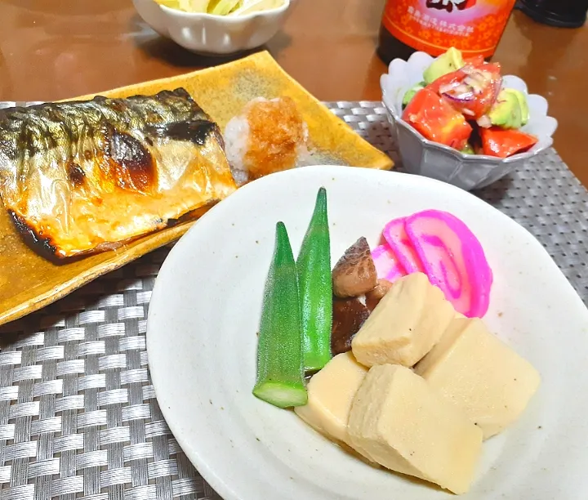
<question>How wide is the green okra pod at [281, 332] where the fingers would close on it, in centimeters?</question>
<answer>1.6 cm</answer>
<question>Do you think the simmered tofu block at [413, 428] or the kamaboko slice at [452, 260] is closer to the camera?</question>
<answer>the simmered tofu block</answer>
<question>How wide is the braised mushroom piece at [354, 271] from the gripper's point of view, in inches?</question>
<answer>0.7 in</answer>
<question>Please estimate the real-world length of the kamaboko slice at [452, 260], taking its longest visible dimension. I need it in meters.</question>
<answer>0.053 m</answer>
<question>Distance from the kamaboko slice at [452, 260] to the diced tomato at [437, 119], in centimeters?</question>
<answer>8.7 cm</answer>
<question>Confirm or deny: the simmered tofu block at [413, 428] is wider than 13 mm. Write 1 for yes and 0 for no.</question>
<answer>1</answer>
